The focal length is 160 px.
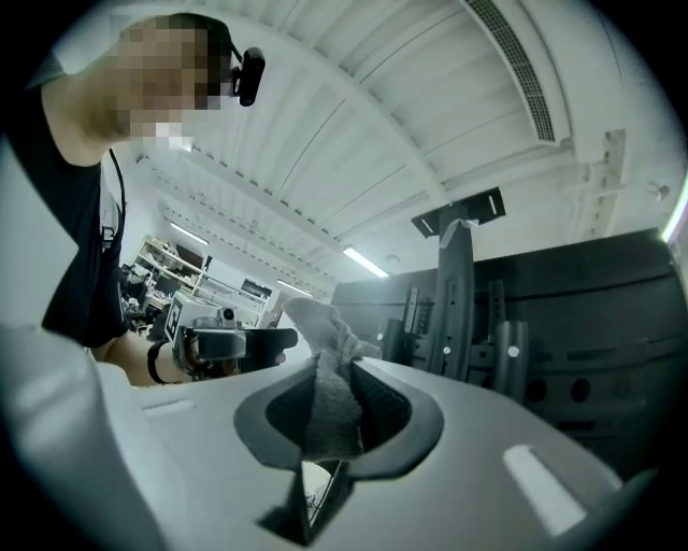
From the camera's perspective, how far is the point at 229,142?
4.339 feet

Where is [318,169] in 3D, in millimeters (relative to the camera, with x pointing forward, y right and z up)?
(1527, -275, 1122)

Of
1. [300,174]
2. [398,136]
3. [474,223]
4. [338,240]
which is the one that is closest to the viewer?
[474,223]

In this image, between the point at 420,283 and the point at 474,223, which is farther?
the point at 420,283

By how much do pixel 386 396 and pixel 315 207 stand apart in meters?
2.276

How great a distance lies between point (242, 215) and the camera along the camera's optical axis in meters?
2.700

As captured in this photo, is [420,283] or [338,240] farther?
[338,240]

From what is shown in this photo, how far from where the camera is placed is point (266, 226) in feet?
9.343

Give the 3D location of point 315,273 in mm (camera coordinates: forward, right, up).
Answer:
(4187, -764, 50)

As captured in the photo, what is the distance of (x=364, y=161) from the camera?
132.3 cm

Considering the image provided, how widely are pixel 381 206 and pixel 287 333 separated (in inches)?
73.30

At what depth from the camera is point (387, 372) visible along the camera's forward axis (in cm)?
7.9

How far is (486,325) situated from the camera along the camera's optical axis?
0.257 meters

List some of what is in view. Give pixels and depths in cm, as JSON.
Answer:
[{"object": "crumpled grey fabric cloth", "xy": [324, 335], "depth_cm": 10.4}]

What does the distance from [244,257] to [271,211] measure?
3.114 metres

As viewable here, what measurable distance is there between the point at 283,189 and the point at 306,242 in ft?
3.932

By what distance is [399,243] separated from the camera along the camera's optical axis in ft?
7.423

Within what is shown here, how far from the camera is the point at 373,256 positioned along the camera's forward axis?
9.097 feet
